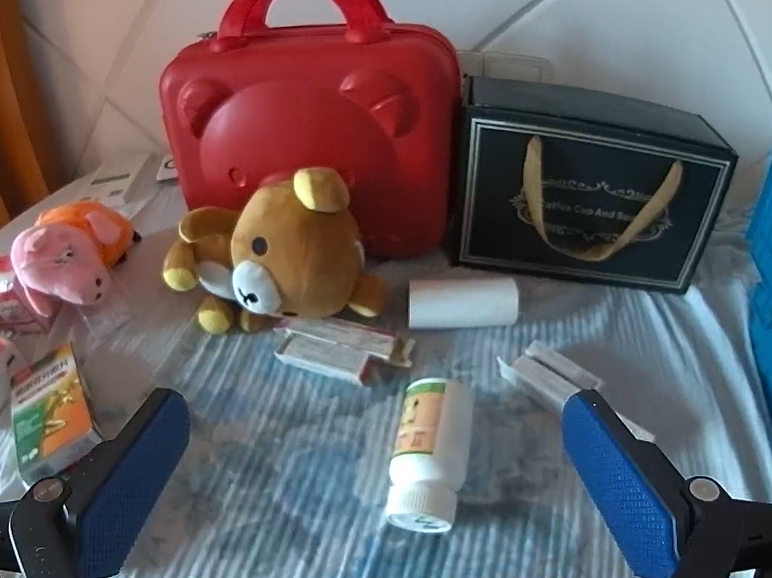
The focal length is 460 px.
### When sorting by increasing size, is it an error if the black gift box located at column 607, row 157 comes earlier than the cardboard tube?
yes

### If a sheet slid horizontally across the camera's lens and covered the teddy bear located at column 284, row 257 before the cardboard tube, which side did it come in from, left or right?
left

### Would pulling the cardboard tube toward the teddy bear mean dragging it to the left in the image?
yes

